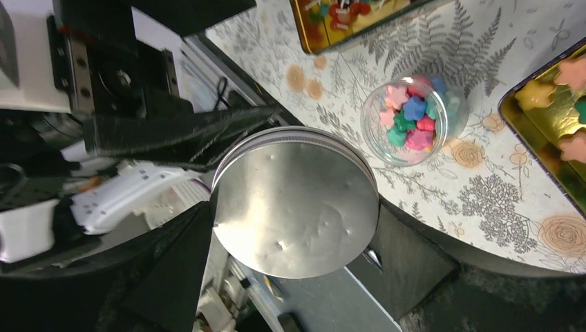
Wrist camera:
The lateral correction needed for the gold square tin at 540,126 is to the right.
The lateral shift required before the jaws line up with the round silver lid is 0.1 cm to the right.
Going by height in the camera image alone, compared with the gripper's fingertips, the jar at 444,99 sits higher.
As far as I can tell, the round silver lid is 13.2 cm from the camera.
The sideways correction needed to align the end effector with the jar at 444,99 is 13.5 cm to the right.
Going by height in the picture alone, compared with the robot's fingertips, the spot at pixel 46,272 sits lower.
